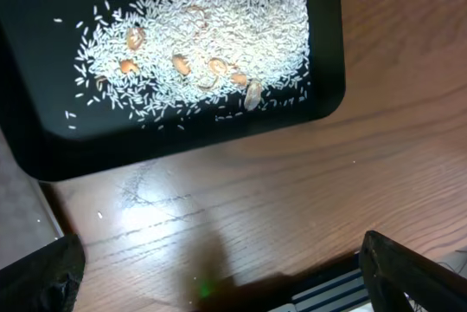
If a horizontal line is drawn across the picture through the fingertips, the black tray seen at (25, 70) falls above it.
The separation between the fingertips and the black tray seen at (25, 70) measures 23.2 cm.
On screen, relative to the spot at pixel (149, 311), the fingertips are higher.
